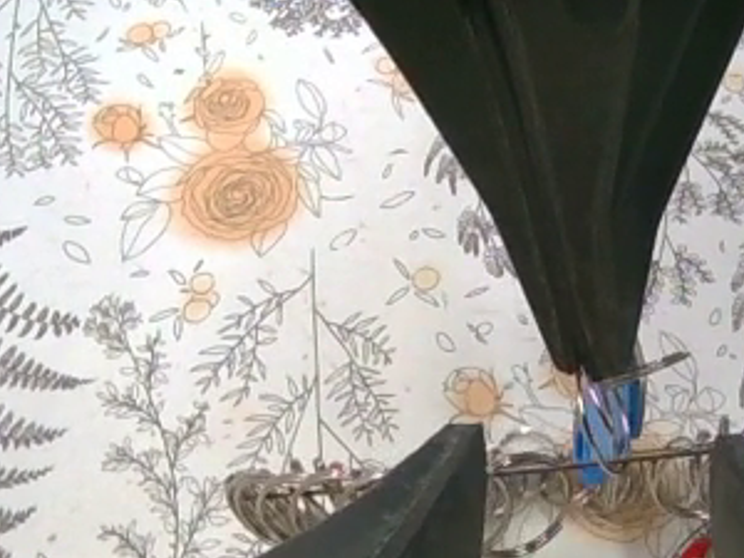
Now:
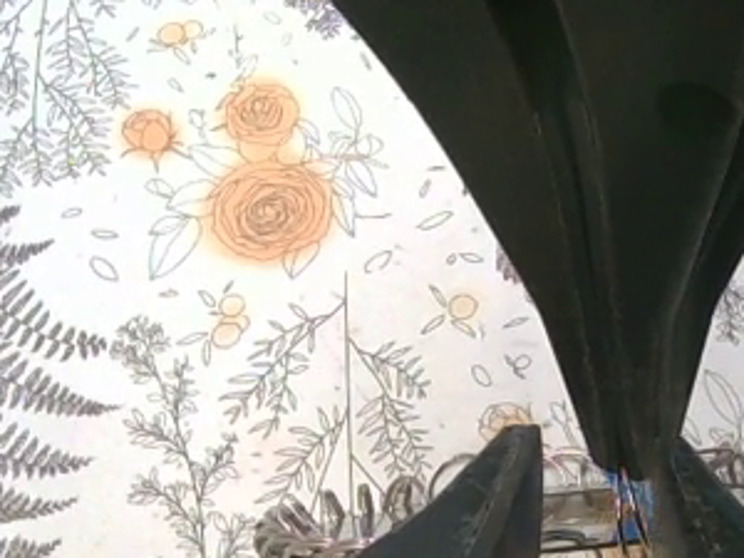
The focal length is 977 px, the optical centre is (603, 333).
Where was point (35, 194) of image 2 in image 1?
[9, 184]
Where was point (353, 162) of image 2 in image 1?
[318, 148]
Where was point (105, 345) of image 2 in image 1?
[78, 323]
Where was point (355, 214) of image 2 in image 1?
[321, 196]
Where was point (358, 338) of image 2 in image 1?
[325, 310]
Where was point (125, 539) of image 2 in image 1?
[100, 504]
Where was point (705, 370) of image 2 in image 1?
[659, 328]
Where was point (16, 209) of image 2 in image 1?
out of view
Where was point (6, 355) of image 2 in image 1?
out of view
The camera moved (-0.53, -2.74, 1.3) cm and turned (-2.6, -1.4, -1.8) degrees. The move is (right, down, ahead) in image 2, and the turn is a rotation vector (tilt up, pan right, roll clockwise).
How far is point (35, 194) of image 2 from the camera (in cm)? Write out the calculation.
Same point in image 1: (9, 184)
Lens distortion: too large to triangulate
Depth by eye ~ 33.3 cm
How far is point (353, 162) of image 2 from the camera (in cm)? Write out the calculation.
Same point in image 1: (318, 148)
Lens distortion: small
Without the rotation = (318, 148) rotated by (2.6, 1.4, 1.8) degrees = (348, 95)
Parallax in y = 95 - 162 = -67 px
Pixels from centre = 95 - 333 = -238 px
Depth = (focal length * move down - pixels from centre * move ahead) / parallax = (977 * (-2.74) - (-238) * 1.3) / (-67) = (-2676.98 - (-309.4)) / (-67) = -2367.58 / (-67) = 35.3 cm
